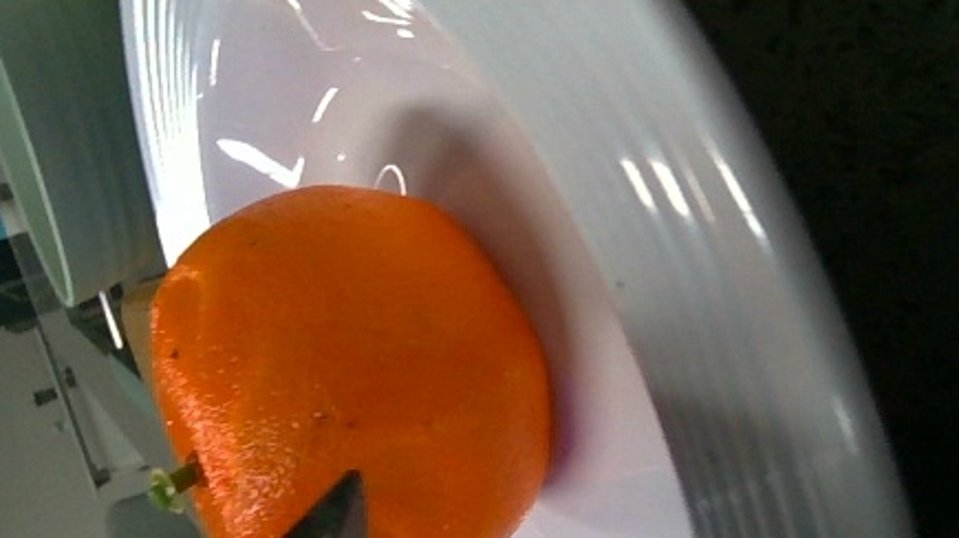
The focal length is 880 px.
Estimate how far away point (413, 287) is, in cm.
13.1
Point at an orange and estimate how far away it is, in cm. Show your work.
Pixel: (338, 331)
Endpoints: (194, 459), (530, 325)
Size in the image = sqrt((530 - 194)^2 + (459 - 325)^2) = 362 px
Physical size: about 5.5 cm
Depth = focal length * physical size / size in the image = 880 * 5.5 / 362 = 13.4 cm
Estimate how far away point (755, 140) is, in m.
0.062
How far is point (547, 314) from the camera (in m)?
0.137
